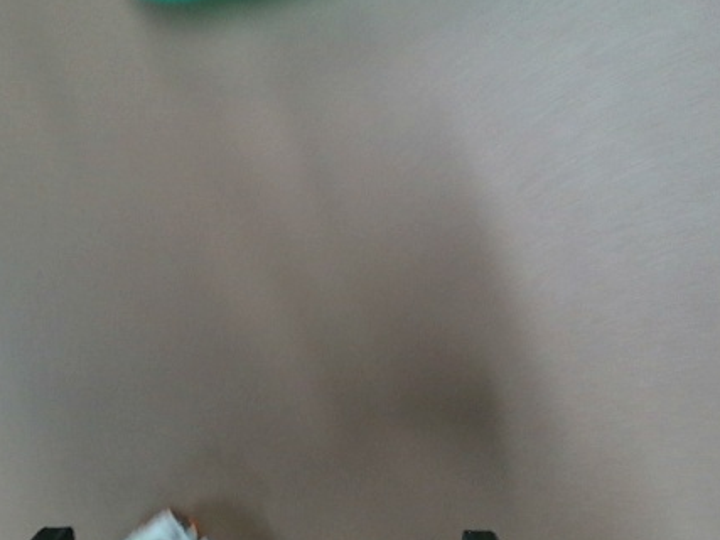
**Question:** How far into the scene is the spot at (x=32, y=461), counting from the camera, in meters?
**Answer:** 0.289 m

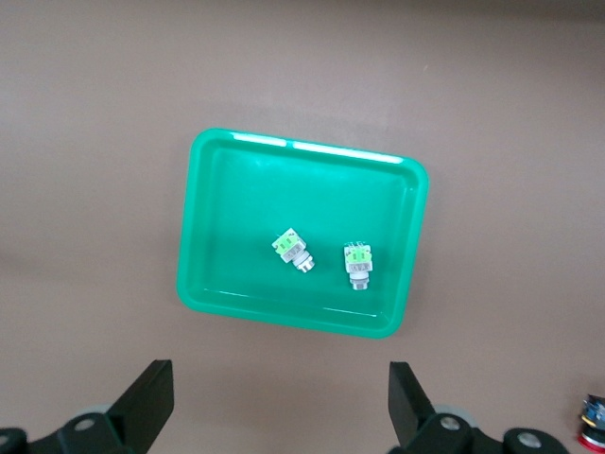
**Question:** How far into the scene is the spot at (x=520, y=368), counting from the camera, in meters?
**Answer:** 0.566 m

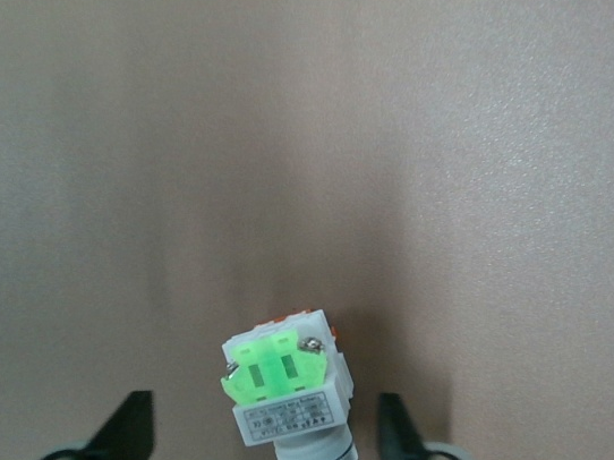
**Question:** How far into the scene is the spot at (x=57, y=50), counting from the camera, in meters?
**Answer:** 0.177 m

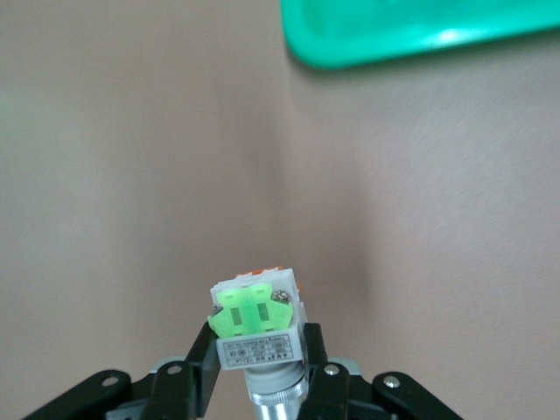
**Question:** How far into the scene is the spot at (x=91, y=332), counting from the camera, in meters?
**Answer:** 0.335 m

